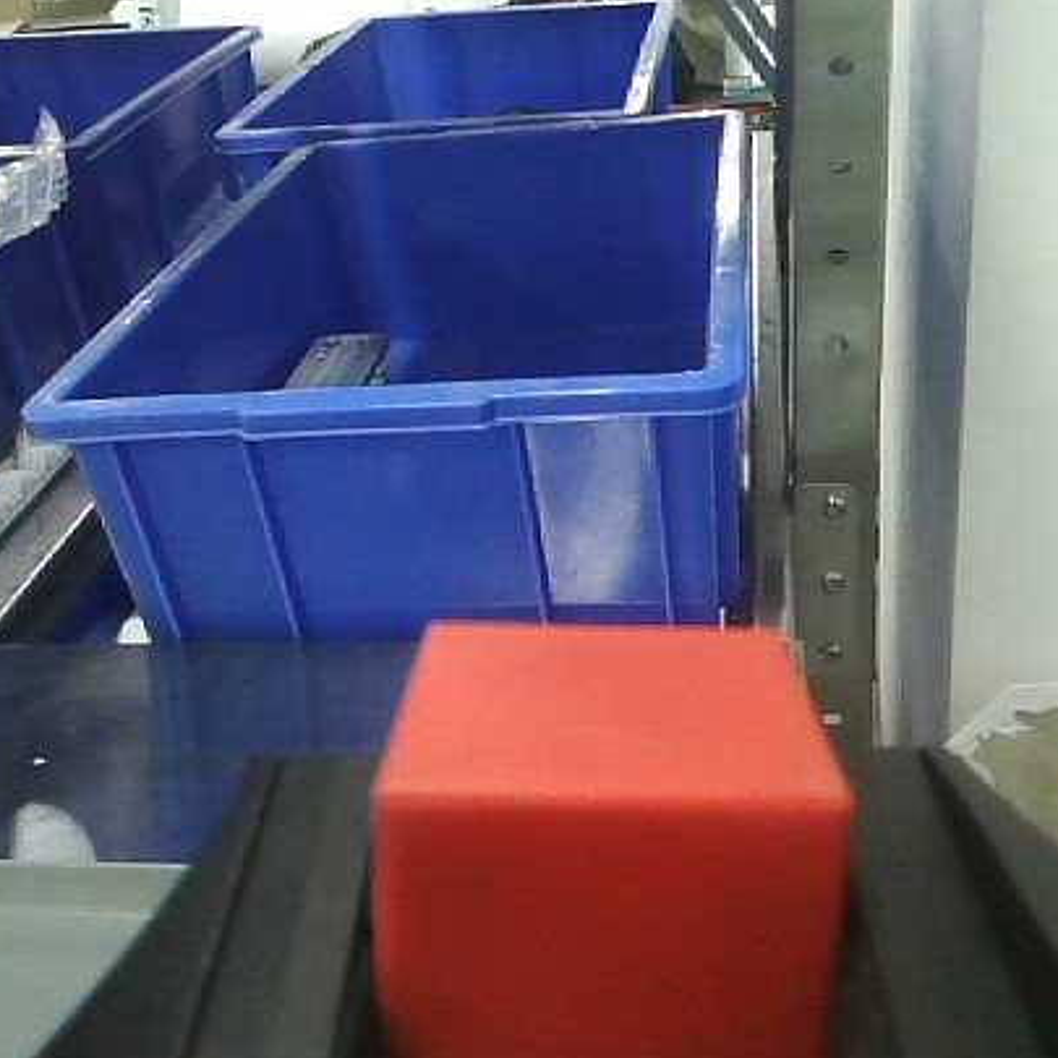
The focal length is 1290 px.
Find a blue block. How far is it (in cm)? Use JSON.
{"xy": [536, 468], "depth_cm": 61.1}
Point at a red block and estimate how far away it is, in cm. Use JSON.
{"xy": [612, 808], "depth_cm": 8.2}
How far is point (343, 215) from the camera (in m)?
1.009
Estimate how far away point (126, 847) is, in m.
0.526
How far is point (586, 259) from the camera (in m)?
1.004
